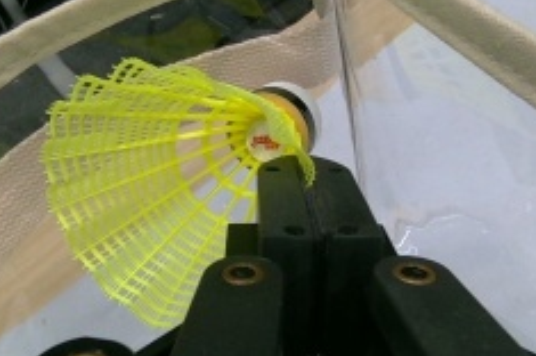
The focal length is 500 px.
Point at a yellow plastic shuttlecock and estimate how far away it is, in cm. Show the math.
Position in the image: (165, 135)
Edges: (76, 257), (235, 87)
Span in pixels = sqrt((235 - 76)**2 + (257 - 87)**2) = 233 px
True span ~ 7.0 cm
Depth = focal length * true span / span in pixels = 500 * 7.0 / 233 = 15.0 cm
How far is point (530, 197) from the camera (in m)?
0.294
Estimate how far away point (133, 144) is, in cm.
15.7
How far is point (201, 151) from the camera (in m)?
0.166
